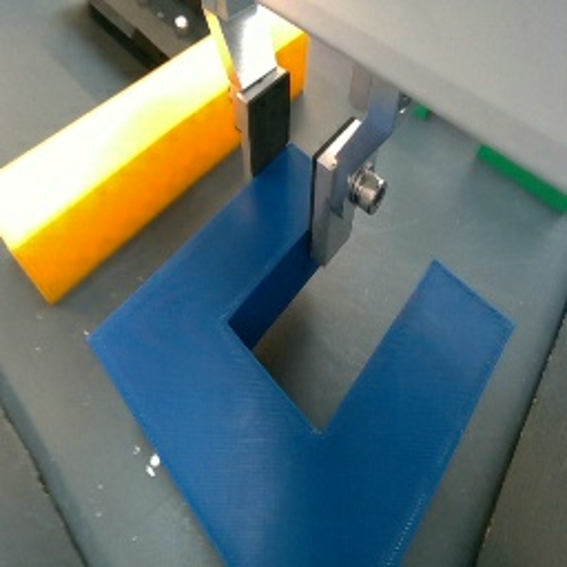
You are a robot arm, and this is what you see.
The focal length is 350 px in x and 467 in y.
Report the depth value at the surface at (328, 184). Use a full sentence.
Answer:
The distance from the camera to the surface at (328, 184) is 11.9 cm.
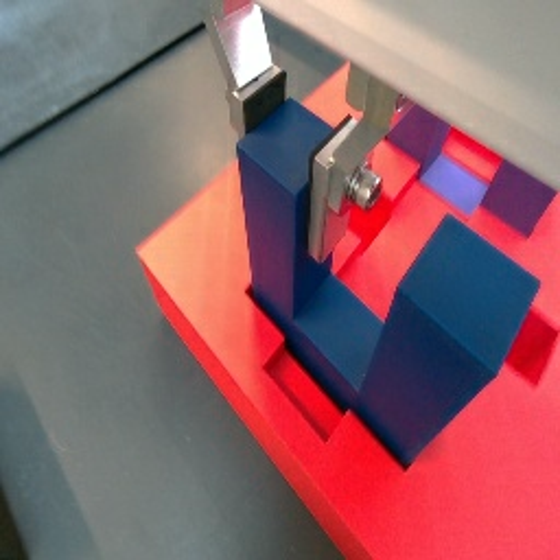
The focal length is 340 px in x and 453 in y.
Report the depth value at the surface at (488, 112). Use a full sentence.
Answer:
The distance from the camera to the surface at (488, 112) is 6.1 cm.
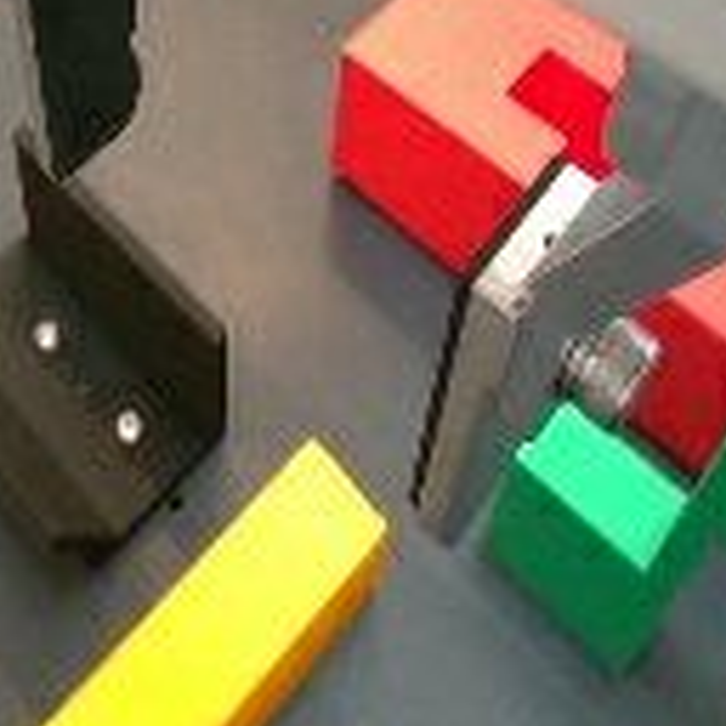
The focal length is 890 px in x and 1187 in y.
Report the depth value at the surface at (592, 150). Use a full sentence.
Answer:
The distance from the camera to the surface at (592, 150) is 42.2 cm.
